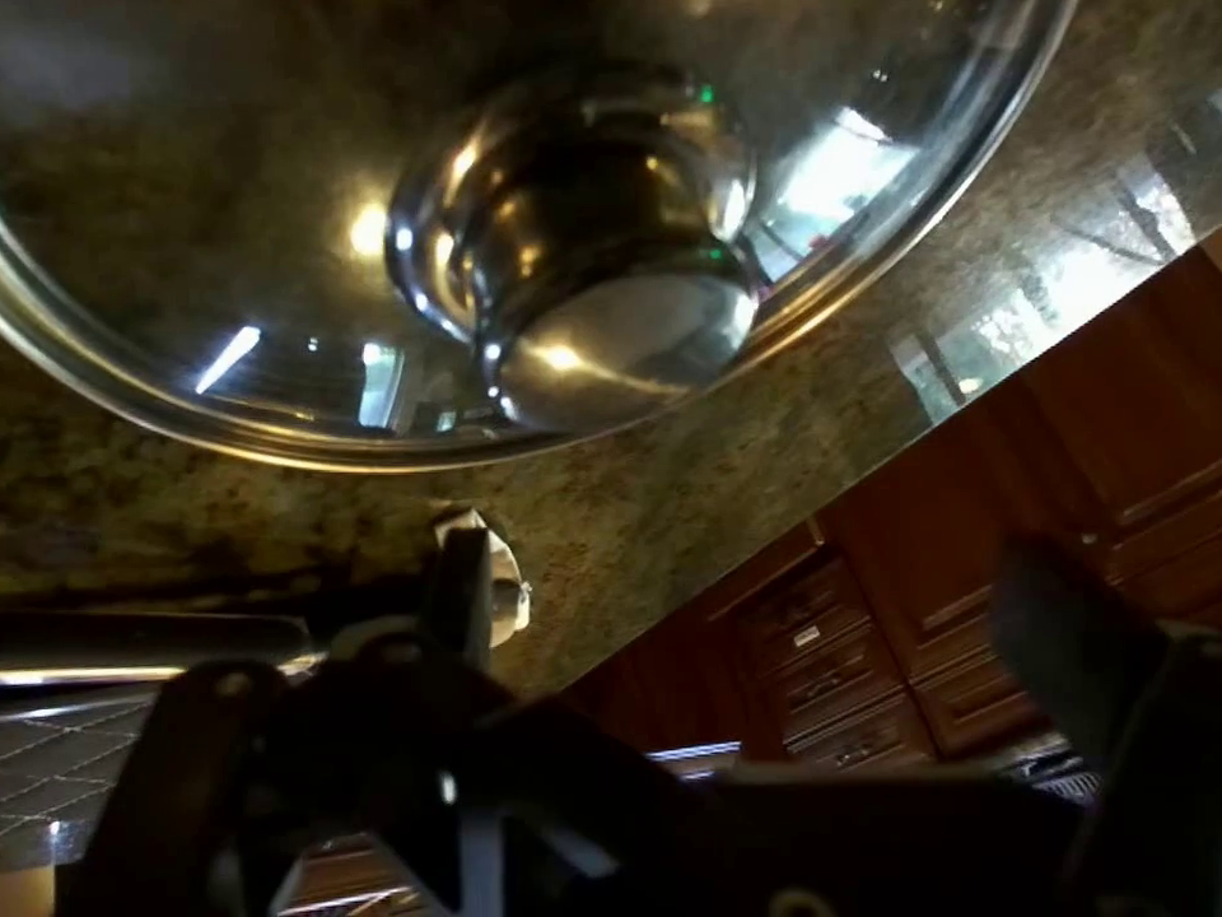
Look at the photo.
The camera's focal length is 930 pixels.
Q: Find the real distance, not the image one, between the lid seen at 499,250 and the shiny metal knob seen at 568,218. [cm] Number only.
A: 1.1
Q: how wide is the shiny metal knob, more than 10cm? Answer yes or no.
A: No.
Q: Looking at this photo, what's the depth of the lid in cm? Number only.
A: 13.6
